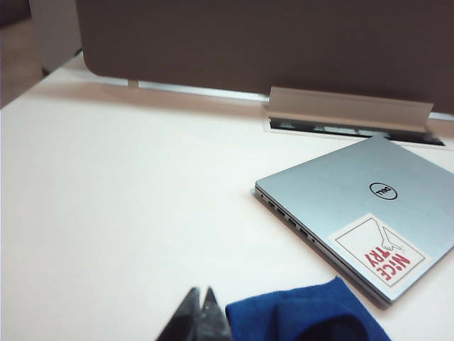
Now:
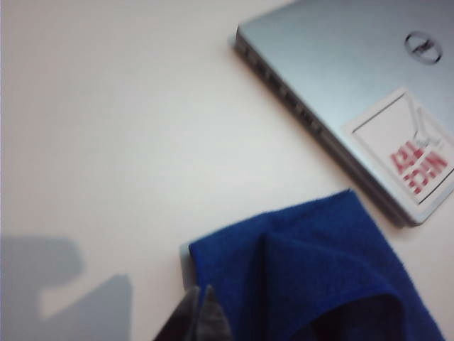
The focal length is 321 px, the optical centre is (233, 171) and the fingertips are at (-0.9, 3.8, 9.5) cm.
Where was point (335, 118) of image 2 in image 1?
[323, 231]
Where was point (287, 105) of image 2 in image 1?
[290, 226]
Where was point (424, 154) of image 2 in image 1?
[391, 255]
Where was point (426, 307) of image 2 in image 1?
out of view
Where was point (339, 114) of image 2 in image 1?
[325, 229]
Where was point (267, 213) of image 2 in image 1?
[279, 291]
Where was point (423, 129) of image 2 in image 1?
[388, 239]
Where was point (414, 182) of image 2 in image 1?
[385, 272]
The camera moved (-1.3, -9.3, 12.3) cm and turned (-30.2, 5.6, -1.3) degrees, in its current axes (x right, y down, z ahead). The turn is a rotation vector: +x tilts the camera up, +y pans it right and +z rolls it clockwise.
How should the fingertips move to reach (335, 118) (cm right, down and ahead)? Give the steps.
In image 1: (323, 231)
Lens distortion: small
Corrected for the turn = (323, 231) rotated by (30.2, -5.6, 1.3) degrees = (293, 59)
Parallax in y = 59 - 118 = -59 px
Pixels from centre = 59 - 171 = -112 px
Depth = (focal length × move down - pixels from centre × move ahead) / parallax = (321 × (-9.3) - (-112) × 12.3) / (-59) = (-2985.3 - (-1377.6)) / (-59) = -1607.7 / (-59) = 27.2 cm
Right of the camera = (x - centre x) × depth / focal length = (335 - 233) × 27.2 / 321 = 8.6 cm
Down from the camera = (y - centre y) × depth / focal length = (118 - 171) × 27.2 / 321 = -4.5 cm
From the fingertips = (right, down, depth) - fingertips = (8.6, -4.5, 27.2) - (-0.9, 3.8, 9.5) = (9.5, -8.3, 17.7) cm
Between the fingers? no
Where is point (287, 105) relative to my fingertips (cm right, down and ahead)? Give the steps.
In image 1: (290, 226)
Lens distortion: small
Corrected for the turn = (290, 226) rotated by (30.2, -5.6, 1.3) degrees = (260, 52)
Parallax in y = 52 - 105 = -53 px
Pixels from centre = 52 - 171 = -119 px
Depth = (focal length × move down - pixels from centre × move ahead) / parallax = (321 × (-9.3) - (-119) × 12.3) / (-53) = (-2985.3 - (-1463.7)) / (-53) = -1521.6 / (-53) = 28.7 cm
Right of the camera = (x - centre x) × depth / focal length = (287 - 233) × 28.7 / 321 = 4.8 cm
Down from the camera = (y - centre y) × depth / focal length = (105 - 171) × 28.7 / 321 = -5.9 cm
From the fingertips = (right, down, depth) - fingertips = (4.8, -5.9, 28.7) - (-0.9, 3.8, 9.5) = (5.7, -9.7, 19.2) cm
Between the fingers? no
